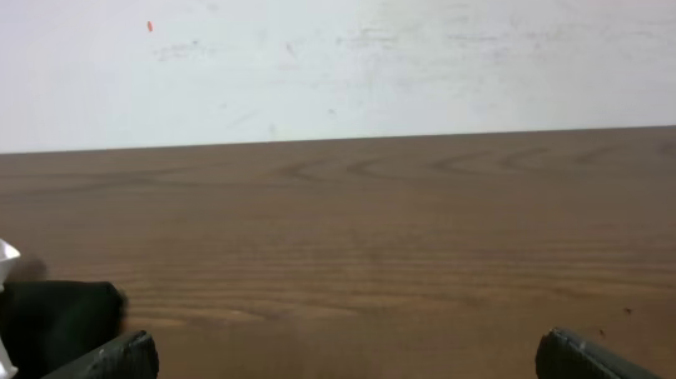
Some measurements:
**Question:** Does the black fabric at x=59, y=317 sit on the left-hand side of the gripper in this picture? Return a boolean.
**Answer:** true

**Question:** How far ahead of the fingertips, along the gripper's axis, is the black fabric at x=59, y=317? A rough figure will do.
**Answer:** 0.14 meters

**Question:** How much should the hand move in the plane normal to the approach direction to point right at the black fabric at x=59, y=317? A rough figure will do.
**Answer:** left by 0.20 meters / down by 0.12 meters

